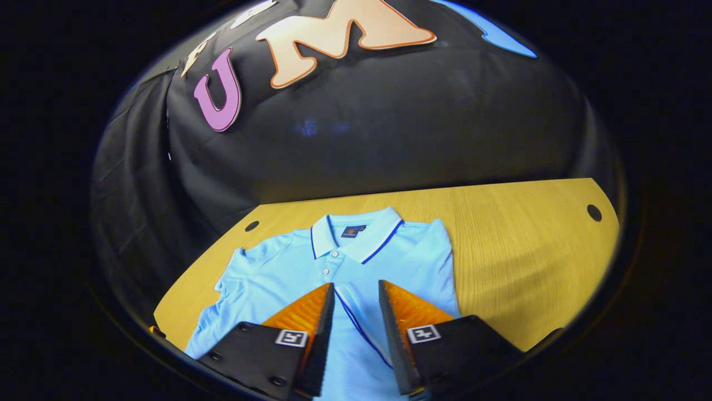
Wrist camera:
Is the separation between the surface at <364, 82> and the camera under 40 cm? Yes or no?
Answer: Yes
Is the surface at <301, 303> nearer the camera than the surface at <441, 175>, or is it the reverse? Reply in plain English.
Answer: Of the surface at <301, 303> and the surface at <441, 175>, the lower depth value goes to the surface at <301, 303>.
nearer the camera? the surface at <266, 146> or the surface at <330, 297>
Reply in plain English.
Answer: From the camera's viewpoint, the closer of the surface at <266, 146> and the surface at <330, 297> is the surface at <330, 297>.
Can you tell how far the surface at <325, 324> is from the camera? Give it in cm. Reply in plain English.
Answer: From the viewpoint of this photo, the surface at <325, 324> is 8.3 cm away.
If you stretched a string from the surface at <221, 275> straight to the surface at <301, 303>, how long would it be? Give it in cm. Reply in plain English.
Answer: A string stretched from the surface at <221, 275> to the surface at <301, 303> would measure 34.4 cm.
